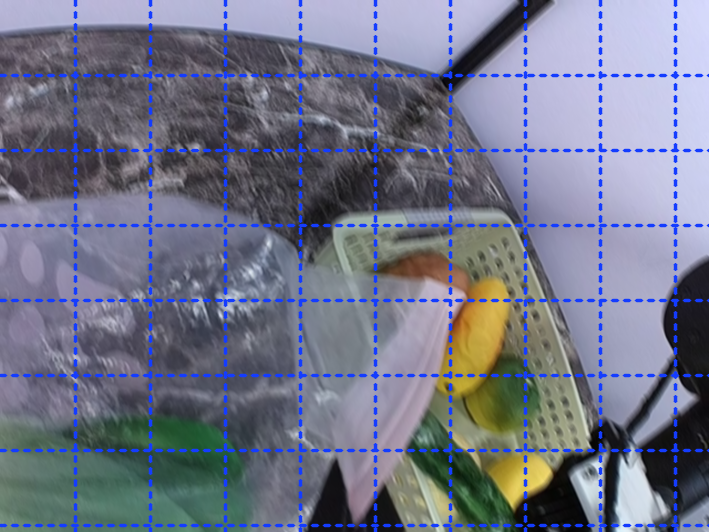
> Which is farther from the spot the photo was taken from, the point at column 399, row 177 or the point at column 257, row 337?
The point at column 399, row 177
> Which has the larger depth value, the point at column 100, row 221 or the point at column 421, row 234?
The point at column 421, row 234
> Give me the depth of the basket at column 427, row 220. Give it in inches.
10.6 in
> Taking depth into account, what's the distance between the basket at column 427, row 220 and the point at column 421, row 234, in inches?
0.7 in
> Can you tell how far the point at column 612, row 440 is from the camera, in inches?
6.2 in
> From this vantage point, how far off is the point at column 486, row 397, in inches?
11.5 in
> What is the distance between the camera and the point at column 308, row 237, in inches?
12.3 in
